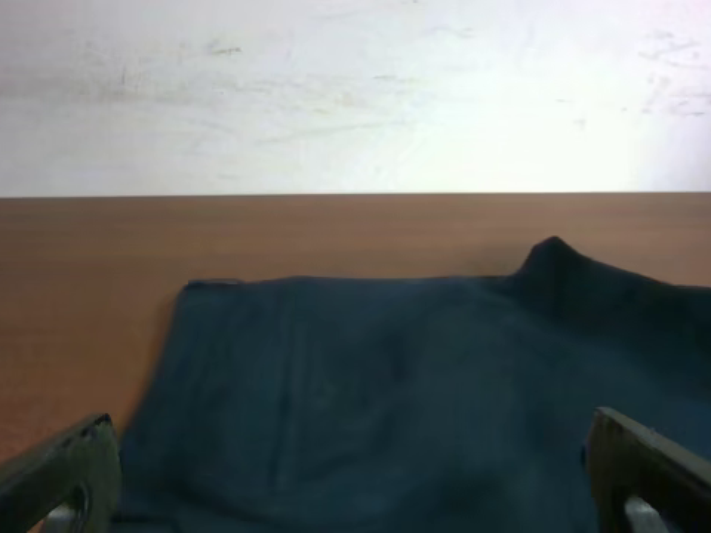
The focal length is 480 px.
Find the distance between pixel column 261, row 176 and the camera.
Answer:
60.6 cm.
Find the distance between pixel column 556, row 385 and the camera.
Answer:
35.6 cm.
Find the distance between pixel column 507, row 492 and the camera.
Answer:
28.0 cm.
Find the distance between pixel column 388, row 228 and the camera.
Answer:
55.5 cm.
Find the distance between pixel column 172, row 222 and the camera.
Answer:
54.3 cm.
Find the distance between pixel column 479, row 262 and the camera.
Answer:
50.1 cm.
